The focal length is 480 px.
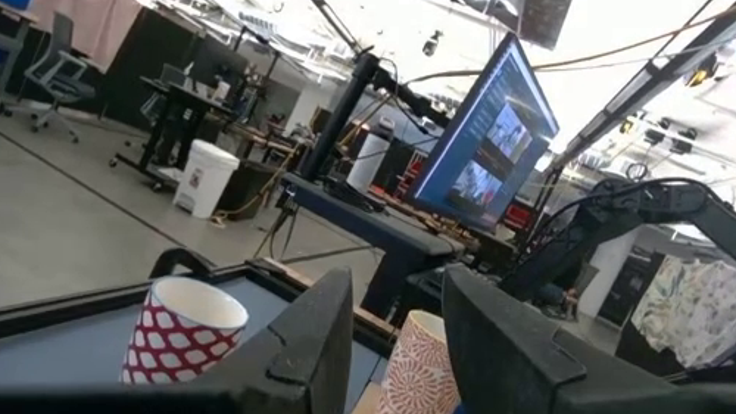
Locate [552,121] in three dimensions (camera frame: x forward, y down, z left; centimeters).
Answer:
(137.6, -24.5, -52.9)

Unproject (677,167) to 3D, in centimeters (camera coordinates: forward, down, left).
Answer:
(432.4, -35.8, -278.6)

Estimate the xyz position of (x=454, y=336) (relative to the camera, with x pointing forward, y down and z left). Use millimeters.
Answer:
(96, 26, -17)

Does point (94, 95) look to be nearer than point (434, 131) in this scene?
No

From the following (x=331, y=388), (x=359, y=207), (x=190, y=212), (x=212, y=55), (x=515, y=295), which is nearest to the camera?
(x=331, y=388)

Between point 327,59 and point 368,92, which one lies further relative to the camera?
point 327,59

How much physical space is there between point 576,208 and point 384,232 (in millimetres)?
561

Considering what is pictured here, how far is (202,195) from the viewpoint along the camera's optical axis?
3.525 m

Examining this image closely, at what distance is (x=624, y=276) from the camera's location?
14.548 feet

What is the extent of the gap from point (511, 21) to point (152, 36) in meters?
2.919

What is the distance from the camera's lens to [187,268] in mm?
713

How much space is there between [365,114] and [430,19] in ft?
11.944

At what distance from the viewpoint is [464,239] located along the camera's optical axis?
1.476m

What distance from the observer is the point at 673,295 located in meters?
3.800

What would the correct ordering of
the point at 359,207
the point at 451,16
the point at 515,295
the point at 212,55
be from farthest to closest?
the point at 451,16 → the point at 212,55 → the point at 359,207 → the point at 515,295

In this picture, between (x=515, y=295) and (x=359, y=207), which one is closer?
(x=515, y=295)

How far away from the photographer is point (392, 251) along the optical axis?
1.157 meters

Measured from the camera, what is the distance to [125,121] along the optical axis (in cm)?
402.3

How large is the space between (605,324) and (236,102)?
12.799ft

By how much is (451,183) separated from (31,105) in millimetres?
3908

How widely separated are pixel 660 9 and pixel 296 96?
322.5cm

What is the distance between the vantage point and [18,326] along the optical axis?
40.4cm

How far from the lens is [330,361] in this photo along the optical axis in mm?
72
